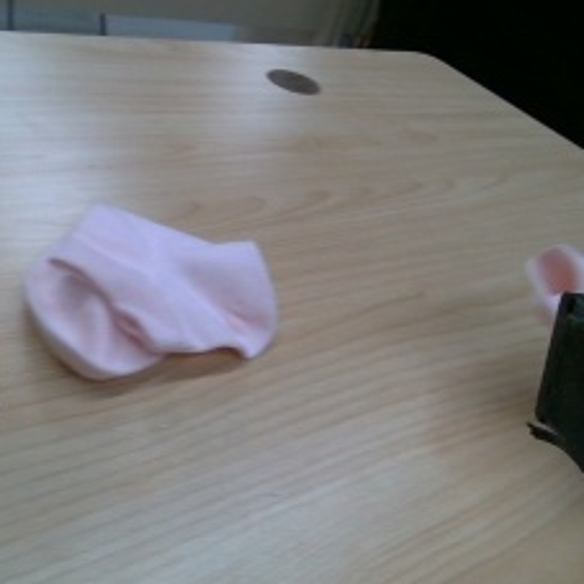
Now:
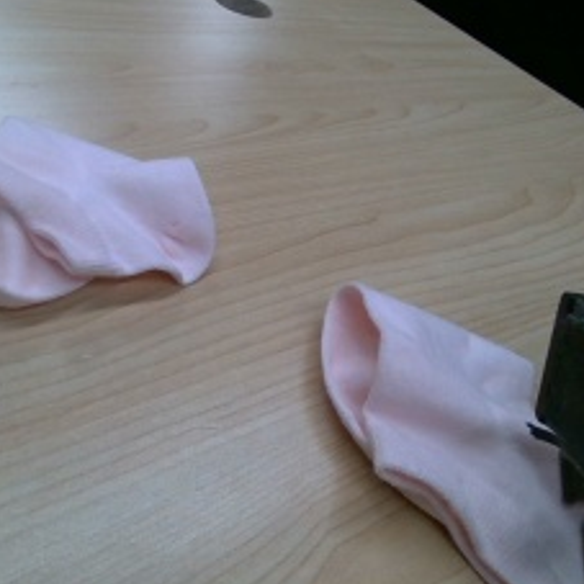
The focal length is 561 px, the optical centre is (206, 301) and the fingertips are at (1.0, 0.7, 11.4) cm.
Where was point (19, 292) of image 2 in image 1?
[105, 366]
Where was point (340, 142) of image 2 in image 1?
[388, 217]
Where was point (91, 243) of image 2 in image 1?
[168, 321]
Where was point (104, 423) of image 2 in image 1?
[181, 488]
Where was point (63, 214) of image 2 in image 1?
[143, 295]
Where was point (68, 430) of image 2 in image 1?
[150, 494]
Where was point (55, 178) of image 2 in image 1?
[135, 261]
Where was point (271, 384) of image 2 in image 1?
[330, 454]
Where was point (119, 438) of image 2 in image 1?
[195, 502]
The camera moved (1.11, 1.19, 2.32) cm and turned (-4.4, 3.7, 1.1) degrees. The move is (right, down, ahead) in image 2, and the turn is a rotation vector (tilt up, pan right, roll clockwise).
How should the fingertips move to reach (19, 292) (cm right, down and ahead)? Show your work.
Match in image 1: (105, 366)
Lens distortion: small
Without the rotation = (105, 366) rotated by (4.4, -3.7, -1.1) degrees = (69, 326)
Shift in x = 69 - 19 = 50 px
Pixels from centre = 69 - 206 = -137 px
Depth = (focal length * move right - pixels from centre * move ahead) / shift = (561 * 1.11 - (-137) * 2.32) / 50 = (622.71 - (-317.84)) / 50 = 940.55 / 50 = 18.8 cm
Right of the camera = (x - centre x) * depth / focal length = (19 - 206) * 18.8 / 561 = -6.3 cm
Down from the camera = (y - centre y) * depth / focal length = (292 - 301) * 18.8 / 561 = -0.3 cm
Offset = (right, down, depth) - fingertips = (-6.3, -0.3, 18.8) - (1.0, 0.7, 11.4) = (-7.3, -1.0, 7.4) cm
Between the fingers? no
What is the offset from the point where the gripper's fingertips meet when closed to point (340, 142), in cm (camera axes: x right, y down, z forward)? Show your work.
Match in image 1: (388, 217)
Lens distortion: small
Without the rotation = (388, 217) rotated by (4.4, -3.7, -1.1) degrees = (349, 171)
Shift in y = 171 - 142 = 29 px
Pixels from centre = 171 - 301 = -130 px
Depth = (focal length * move down - pixels from centre * move ahead) / shift = (561 * 1.19 - (-130) * 2.32) / 29 = (667.59 - (-301.6)) / 29 = 969.19 / 29 = 33.4 cm
Right of the camera = (x - centre x) * depth / focal length = (340 - 206) * 33.4 / 561 = 8.0 cm
Down from the camera = (y - centre y) * depth / focal length = (142 - 301) * 33.4 / 561 = -9.5 cm
Offset = (right, down, depth) - fingertips = (8.0, -9.5, 33.4) - (1.0, 0.7, 11.4) = (7.0, -10.2, 22.0) cm
Between the fingers? no
